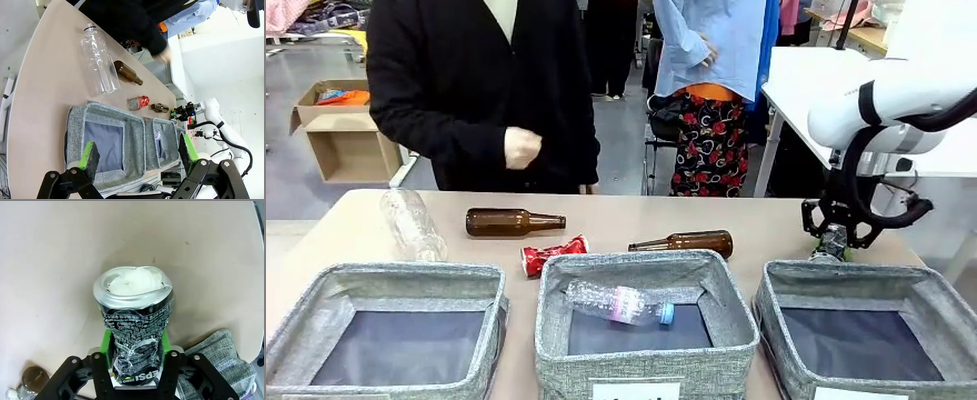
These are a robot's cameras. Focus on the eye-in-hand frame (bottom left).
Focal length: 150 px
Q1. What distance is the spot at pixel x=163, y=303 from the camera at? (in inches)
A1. ~3.9 inches.

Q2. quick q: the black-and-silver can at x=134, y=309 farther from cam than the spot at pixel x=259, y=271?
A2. No.

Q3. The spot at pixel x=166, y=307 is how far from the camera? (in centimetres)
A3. ~10.5 centimetres.

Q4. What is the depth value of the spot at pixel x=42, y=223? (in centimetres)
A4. ~9.7 centimetres.

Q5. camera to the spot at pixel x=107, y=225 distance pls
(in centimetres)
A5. ~10.7 centimetres.

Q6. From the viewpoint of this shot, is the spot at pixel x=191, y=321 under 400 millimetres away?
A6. Yes.

